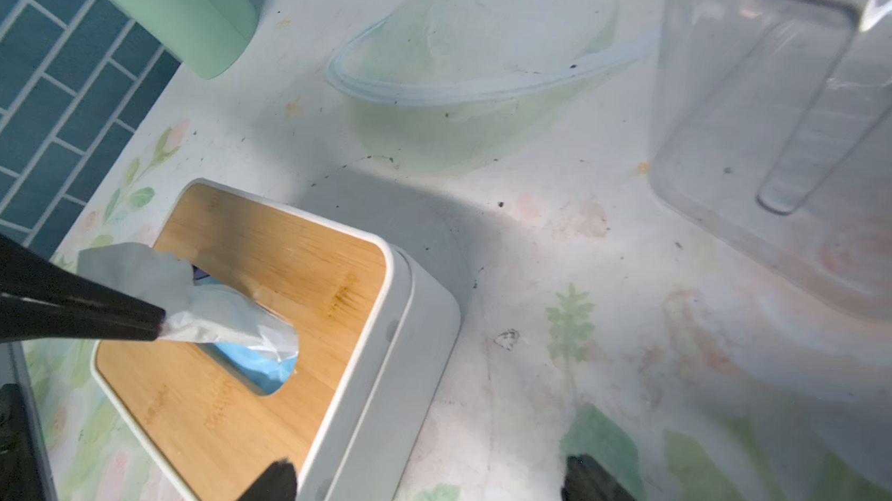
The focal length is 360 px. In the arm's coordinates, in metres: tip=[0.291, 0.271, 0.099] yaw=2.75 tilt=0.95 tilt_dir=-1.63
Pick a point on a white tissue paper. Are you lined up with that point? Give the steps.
White tissue paper: at (211, 314)
Where the gripper would land if lowered straight down: (500, 458)
Error right in the image ~ -0.092 m
Error up in the image ~ 0.050 m
Image right, in the arm's axes = (cos(yaw), sin(yaw)) = (cos(2.75), sin(2.75)) = (-0.924, 0.382)
Image up, in the arm's axes = (-sin(yaw), cos(yaw)) = (-0.382, -0.924)
Move = error right * image right + error up * image up = -0.092 * (-0.924, 0.382) + 0.050 * (-0.382, -0.924) = (0.066, -0.081) m
Goal = tip + move = (0.291, 0.271) + (0.066, -0.081) = (0.357, 0.190) m
Distance to move = sqrt(0.066**2 + (-0.081)**2) = 0.104 m
Lined up (within 0.02 m)? 0.104 >= 0.02, so no
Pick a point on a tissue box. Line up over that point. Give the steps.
Tissue box: at (371, 314)
Where the gripper would land if lowered straight down: (500, 458)
Error right in the image ~ -0.027 m
Error up in the image ~ 0.047 m
Image right, in the arm's axes = (cos(yaw), sin(yaw)) = (cos(2.75), sin(2.75)) = (-0.924, 0.382)
Image up, in the arm's axes = (-sin(yaw), cos(yaw)) = (-0.382, -0.924)
Move = error right * image right + error up * image up = -0.027 * (-0.924, 0.382) + 0.047 * (-0.382, -0.924) = (0.007, -0.054) m
Goal = tip + move = (0.291, 0.271) + (0.007, -0.054) = (0.298, 0.217) m
Distance to move = sqrt(0.007**2 + (-0.054)**2) = 0.054 m
Lined up before moving (within 0.02 m)? 0.054 >= 0.02, so no
